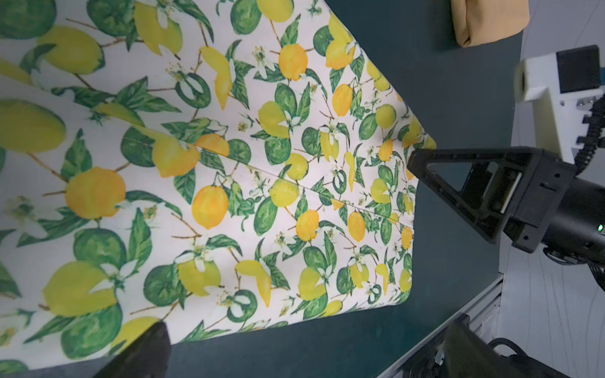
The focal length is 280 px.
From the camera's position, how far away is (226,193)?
0.566 feet

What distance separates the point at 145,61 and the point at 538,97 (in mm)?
268

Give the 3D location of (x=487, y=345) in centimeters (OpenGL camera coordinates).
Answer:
(5.4, -4.2, -8.1)

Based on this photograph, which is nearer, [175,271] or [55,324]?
[55,324]

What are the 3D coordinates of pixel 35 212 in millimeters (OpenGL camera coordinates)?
(-109, -9, -116)

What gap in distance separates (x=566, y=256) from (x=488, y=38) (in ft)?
0.888

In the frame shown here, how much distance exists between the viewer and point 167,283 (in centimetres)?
15.3

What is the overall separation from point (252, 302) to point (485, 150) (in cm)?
18.7

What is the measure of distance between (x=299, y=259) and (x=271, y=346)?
67mm

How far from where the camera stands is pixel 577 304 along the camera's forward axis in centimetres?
50.8

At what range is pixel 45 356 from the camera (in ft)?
0.404

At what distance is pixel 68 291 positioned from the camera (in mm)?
125

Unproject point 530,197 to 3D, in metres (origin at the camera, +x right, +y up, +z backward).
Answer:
(0.142, -0.005, -0.172)

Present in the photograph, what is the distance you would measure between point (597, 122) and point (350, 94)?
0.581ft

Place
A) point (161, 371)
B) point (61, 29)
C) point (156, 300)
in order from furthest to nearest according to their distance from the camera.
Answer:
point (156, 300) → point (61, 29) → point (161, 371)

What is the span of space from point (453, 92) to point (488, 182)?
204 mm

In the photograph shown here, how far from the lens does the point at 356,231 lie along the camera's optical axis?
0.258 metres

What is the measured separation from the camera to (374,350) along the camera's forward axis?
31.3 centimetres

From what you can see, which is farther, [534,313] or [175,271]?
[534,313]

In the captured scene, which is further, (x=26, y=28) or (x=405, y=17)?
(x=405, y=17)

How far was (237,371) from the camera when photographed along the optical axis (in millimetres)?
202

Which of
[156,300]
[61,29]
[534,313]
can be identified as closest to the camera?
[61,29]

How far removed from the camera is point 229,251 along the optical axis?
0.585 feet
